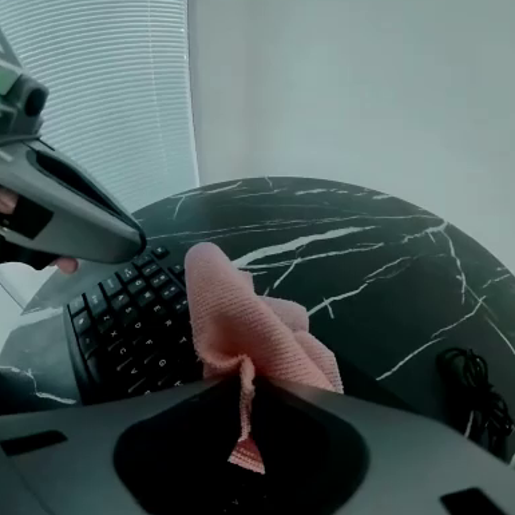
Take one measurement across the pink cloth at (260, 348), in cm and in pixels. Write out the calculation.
Real span ≈ 6.7 cm
Endpoints: (203, 366), (310, 334)
Apparent span = √((310 − 203)² + (366 − 334)²) = 112 px
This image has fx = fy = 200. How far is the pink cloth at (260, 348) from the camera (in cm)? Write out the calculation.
Distance = focal length × real span / apparent span = 200 × 6.7 / 112 = 12.0 cm
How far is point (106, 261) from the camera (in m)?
0.103
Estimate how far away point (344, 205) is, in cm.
34.1
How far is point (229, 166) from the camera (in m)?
1.034
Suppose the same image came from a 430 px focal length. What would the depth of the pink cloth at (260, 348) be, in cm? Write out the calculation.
Distance = focal length × real span / apparent span = 430 × 6.7 / 112 = 25.7 cm
